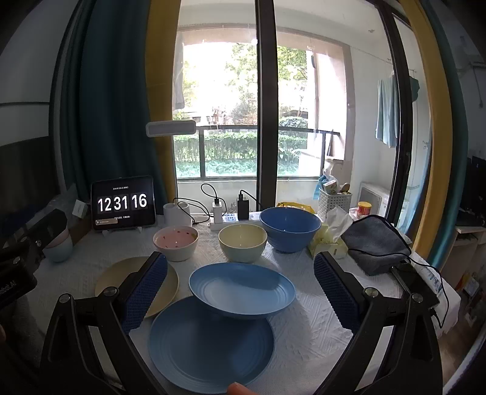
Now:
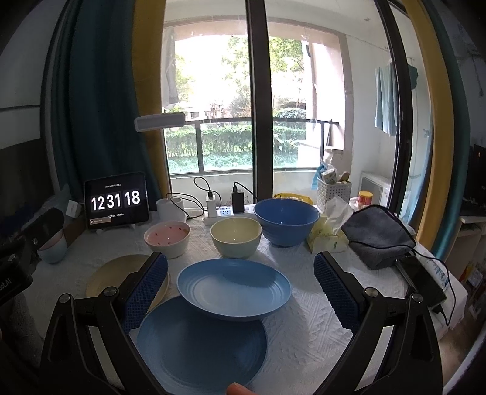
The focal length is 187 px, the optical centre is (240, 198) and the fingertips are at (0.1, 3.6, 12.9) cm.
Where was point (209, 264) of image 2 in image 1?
[217, 267]
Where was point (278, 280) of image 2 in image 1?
[282, 284]
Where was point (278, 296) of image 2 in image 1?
[283, 298]
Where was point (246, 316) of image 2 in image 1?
[253, 314]
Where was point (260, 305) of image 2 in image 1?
[266, 305]
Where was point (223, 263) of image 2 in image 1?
[230, 266]
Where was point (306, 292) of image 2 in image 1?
[308, 294]
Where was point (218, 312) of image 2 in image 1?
[228, 310]
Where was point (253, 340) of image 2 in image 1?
[259, 338]
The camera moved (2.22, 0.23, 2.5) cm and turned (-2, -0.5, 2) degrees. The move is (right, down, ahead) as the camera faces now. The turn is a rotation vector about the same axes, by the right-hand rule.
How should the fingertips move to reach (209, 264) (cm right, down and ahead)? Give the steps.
Same point in image 1: (217, 267)
Lens distortion: too large to triangulate
Depth by eye ≈ 34.5 cm
Right of the camera ≈ -6.1 cm
Down from the camera ≈ 12.8 cm
Offset = (right, down, depth) - fingertips = (-6.1, 12.8, 34.5) - (0.1, 3.6, 12.9) = (-6.2, 9.2, 21.6) cm
Would the fingertips close on that exact spot? no
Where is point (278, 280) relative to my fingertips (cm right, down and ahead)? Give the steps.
Same point in image 1: (282, 284)
Lens distortion: small
Corrected for the turn = (282, 284) rotated by (2, 0.5, -2) degrees = (286, 275)
Parallax in x = 286 - 278 = 8 px, too small to triangulate
Depth by eye ≈ 31.3 cm
Right of the camera ≈ 7.0 cm
Down from the camera ≈ 15.1 cm
Offset = (right, down, depth) - fingertips = (7.0, 15.1, 31.3) - (0.1, 3.6, 12.9) = (6.9, 11.5, 18.4) cm
Would the fingertips close on that exact spot? no
